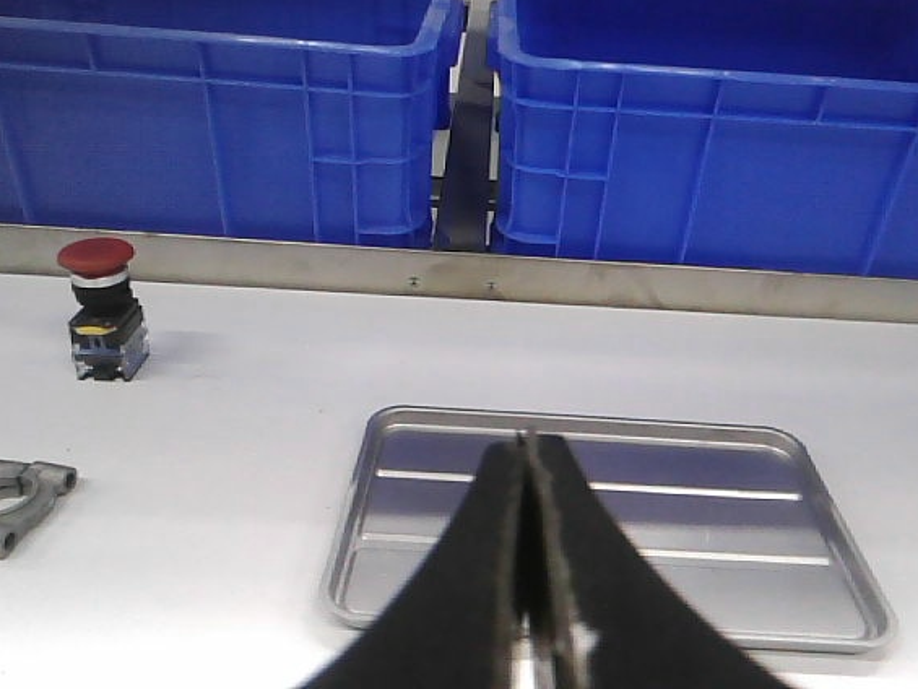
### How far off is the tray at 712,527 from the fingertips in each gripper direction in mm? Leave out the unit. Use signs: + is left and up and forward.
[-92, -175, 222]

